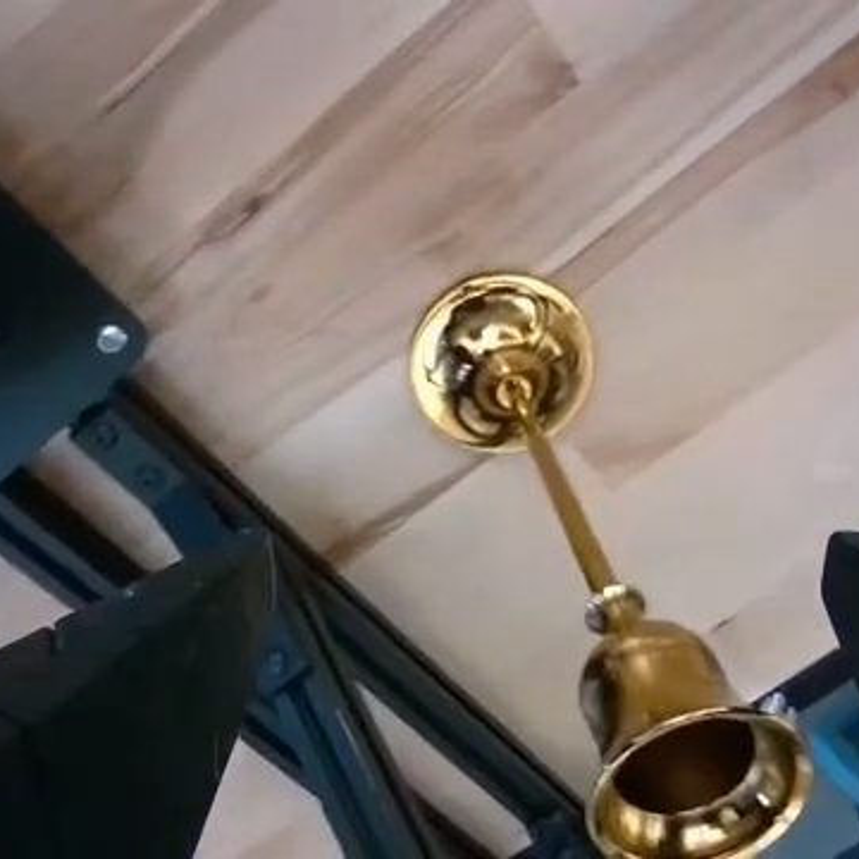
> I need to line up with the gold holder located at 700,795. How far sideways, in millimeters? Roughly is fine. Tell me briefly.
Best guess: 24 mm right.
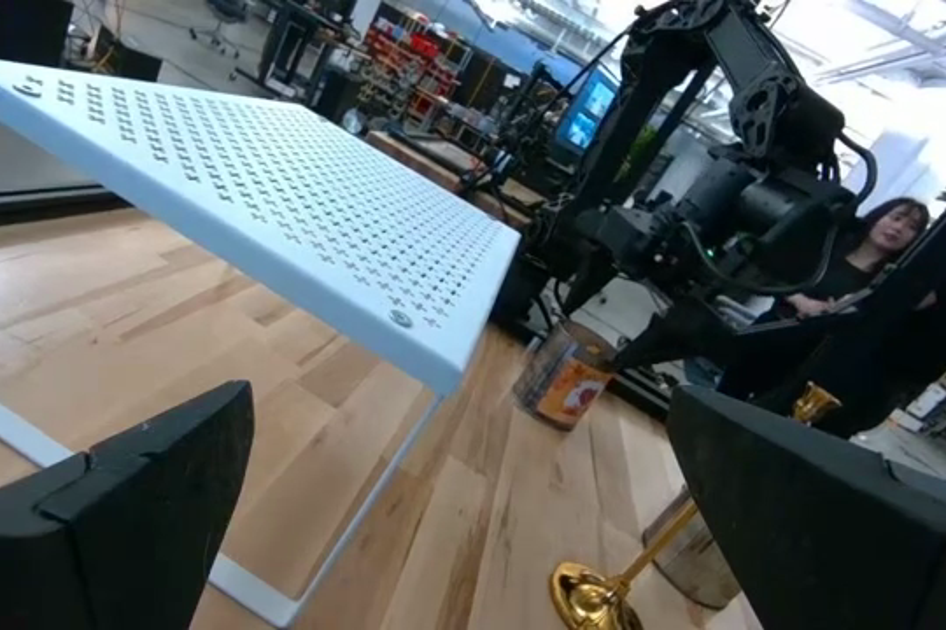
> I need to line up with the white rack located at 240,168. How far sideways, in millimeters? Roughly is fine. Tell me briefly.
Best guess: 88 mm left.
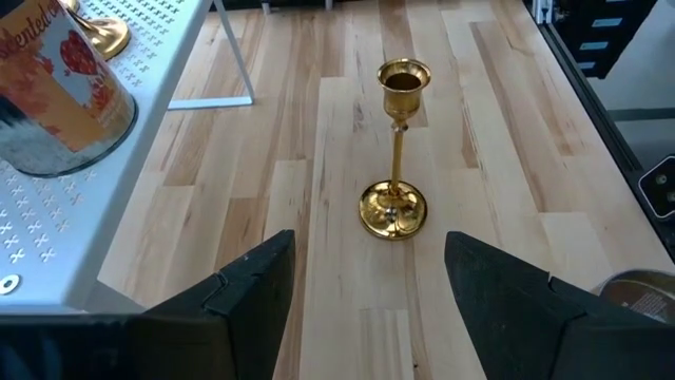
> I need to line up with the gold holder located at 392,204. How far sideways, in millimeters? Roughly is fine. Tell me briefly.
Best guess: 39 mm right.
